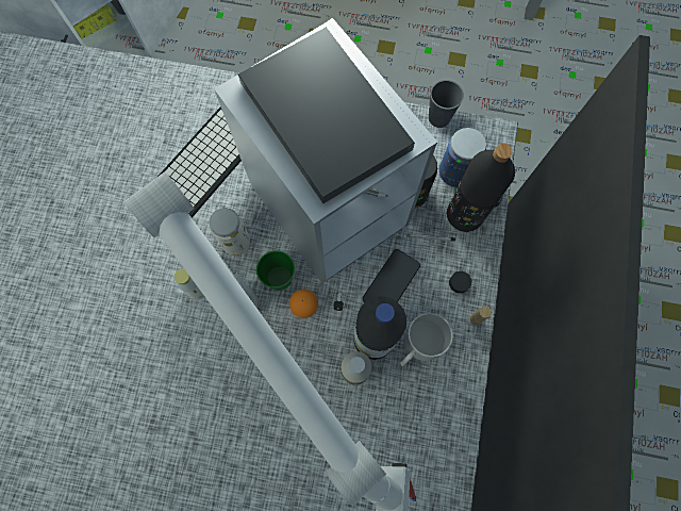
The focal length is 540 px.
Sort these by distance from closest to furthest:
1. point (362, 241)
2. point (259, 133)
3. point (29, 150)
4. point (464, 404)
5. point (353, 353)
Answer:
point (259, 133)
point (353, 353)
point (464, 404)
point (362, 241)
point (29, 150)

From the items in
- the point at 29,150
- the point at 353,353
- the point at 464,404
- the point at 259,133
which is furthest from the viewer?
the point at 29,150

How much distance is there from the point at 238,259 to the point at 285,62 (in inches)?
19.30

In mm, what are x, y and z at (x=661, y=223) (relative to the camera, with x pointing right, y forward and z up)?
(1184, 1995, 120)

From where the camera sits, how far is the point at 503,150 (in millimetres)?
959

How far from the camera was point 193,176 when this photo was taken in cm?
126.6

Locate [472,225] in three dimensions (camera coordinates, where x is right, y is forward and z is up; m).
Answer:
(0.294, 1.200, 0.067)

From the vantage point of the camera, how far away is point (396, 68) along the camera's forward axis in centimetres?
218.7

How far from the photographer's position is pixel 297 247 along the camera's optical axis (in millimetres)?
1209

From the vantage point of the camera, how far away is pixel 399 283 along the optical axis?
47.27 inches

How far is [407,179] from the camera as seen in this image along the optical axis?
41.59 inches

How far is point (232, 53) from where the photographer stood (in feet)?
7.24

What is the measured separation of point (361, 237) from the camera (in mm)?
1229

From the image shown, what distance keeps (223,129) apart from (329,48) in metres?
0.49

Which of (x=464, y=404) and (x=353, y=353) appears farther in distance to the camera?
(x=464, y=404)

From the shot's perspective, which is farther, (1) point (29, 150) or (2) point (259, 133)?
(1) point (29, 150)

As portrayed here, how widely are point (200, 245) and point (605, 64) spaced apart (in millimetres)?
2134

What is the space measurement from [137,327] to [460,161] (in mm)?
786

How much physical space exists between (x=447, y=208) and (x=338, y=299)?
0.33m

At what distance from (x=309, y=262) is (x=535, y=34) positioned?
1651mm

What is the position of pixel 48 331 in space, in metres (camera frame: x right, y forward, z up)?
(-0.637, 1.179, -0.166)

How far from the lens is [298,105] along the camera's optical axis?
2.834 feet
